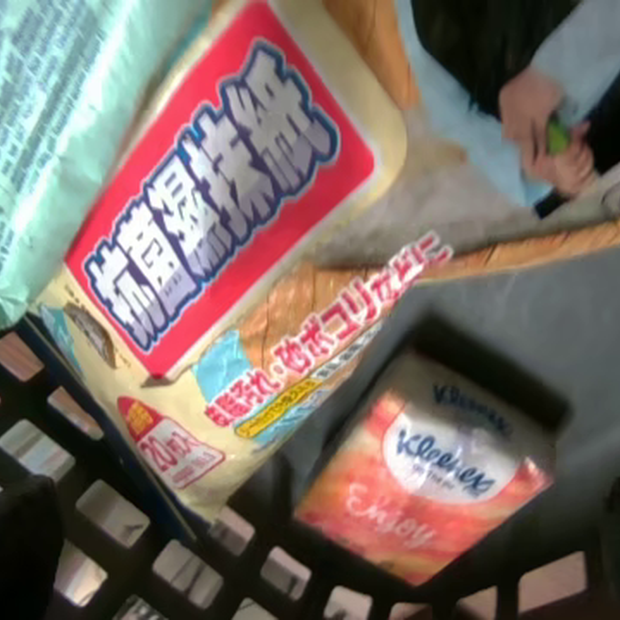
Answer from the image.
Q1. If a horizontal line swept up the image from its bottom edge, which would it touch first, the orange Kleenex tissue pack or the mint-green packet at pixel (12, 128)?
A1. the orange Kleenex tissue pack

Q2. In Hebrew reading order, which of the orange Kleenex tissue pack or the mint-green packet at pixel (12, 128) would be read last?
A2. the mint-green packet

Q3. Would denying that the orange Kleenex tissue pack is to the left of the mint-green packet at pixel (12, 128) be a mistake?
A3. no

Q4. If the orange Kleenex tissue pack were moved to exactly where the mint-green packet at pixel (12, 128) is, would it look smaller in the photo?
A4. no

Q5. Suppose the orange Kleenex tissue pack and the mint-green packet at pixel (12, 128) traded spots. Would the orange Kleenex tissue pack then be nearer the camera than the mint-green packet at pixel (12, 128)?
A5. yes

Q6. When a scanner sweeps this picture from top to bottom, does it reach the mint-green packet at pixel (12, 128) later than the orange Kleenex tissue pack?
A6. no

